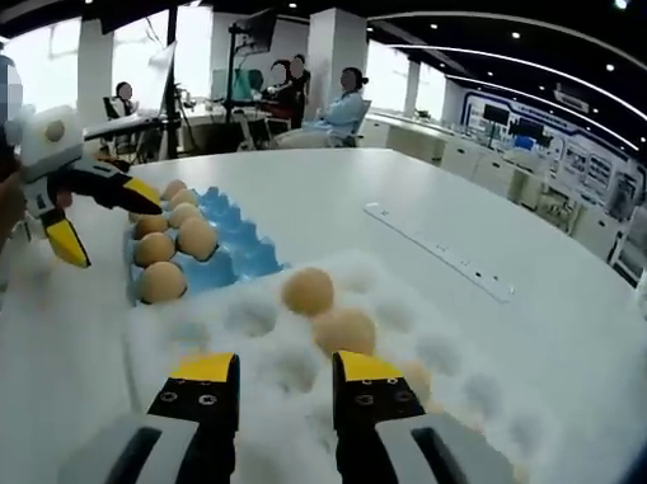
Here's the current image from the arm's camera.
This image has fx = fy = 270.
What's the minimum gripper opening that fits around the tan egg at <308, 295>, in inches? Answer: 1.6 inches
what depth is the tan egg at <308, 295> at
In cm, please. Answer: 19.9 centimeters
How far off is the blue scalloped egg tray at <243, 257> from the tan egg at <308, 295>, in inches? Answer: 3.7 inches
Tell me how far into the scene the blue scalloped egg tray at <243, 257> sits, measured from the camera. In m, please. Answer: 0.269 meters
